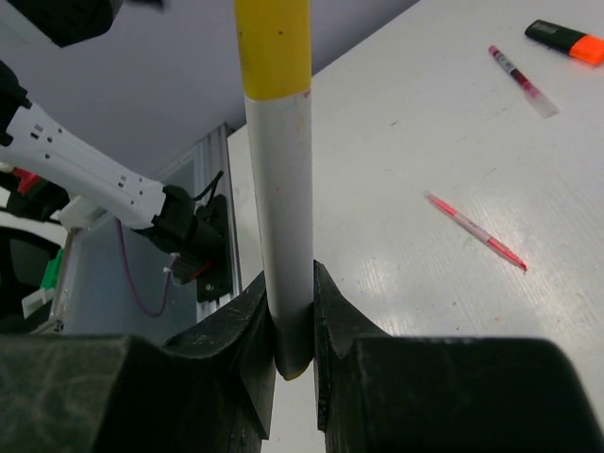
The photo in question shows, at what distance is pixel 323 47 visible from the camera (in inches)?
27.76

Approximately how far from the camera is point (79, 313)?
32.27 inches

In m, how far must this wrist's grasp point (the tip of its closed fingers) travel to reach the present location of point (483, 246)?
0.317

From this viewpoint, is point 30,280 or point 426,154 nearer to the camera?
point 426,154

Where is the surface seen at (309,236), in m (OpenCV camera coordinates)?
(0.000, 0.003, 0.085)

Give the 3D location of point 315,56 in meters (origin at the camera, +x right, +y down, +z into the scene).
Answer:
(0.012, -0.326, 0.715)

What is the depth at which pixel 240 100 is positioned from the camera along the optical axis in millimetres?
766

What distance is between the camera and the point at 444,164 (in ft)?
1.534

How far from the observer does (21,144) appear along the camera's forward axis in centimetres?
37.9

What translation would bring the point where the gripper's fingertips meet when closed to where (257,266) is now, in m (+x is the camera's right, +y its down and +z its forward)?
(-0.076, 0.046, 0.428)

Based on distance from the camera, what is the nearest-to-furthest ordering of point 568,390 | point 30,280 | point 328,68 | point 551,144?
point 568,390
point 551,144
point 328,68
point 30,280

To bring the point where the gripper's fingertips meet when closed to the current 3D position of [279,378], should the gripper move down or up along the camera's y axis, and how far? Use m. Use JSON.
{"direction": "down", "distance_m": 0.178}

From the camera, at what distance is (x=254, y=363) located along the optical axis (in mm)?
81

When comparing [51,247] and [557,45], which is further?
[51,247]

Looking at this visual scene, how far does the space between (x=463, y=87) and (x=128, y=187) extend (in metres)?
0.467

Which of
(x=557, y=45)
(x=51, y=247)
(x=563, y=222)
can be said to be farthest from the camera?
(x=51, y=247)

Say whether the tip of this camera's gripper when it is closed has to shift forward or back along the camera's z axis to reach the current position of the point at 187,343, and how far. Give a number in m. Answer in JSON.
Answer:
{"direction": "back", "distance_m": 0.077}

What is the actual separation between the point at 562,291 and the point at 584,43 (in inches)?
11.18

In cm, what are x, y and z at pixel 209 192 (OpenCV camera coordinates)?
(-19.1, -6.3, 71.0)

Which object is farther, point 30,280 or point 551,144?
point 30,280

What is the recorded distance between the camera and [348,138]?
0.582m

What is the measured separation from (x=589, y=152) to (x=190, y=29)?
618 mm

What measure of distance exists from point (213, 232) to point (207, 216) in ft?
0.225

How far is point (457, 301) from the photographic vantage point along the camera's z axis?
392mm

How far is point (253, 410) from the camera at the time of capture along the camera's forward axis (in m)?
0.081

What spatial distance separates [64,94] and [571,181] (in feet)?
2.668

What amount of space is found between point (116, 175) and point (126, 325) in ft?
1.173
